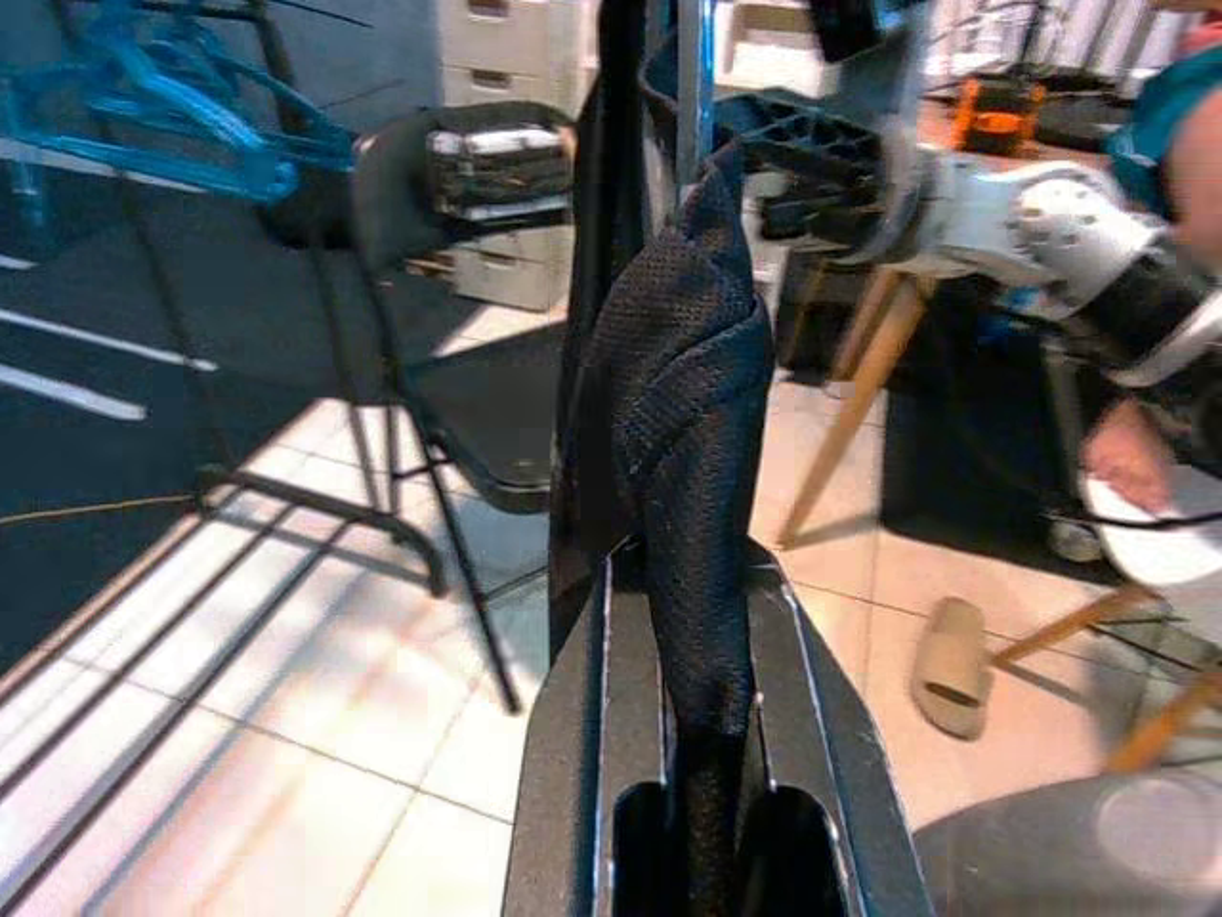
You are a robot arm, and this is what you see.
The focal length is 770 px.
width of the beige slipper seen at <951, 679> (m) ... 0.107
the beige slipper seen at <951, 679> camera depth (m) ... 1.121
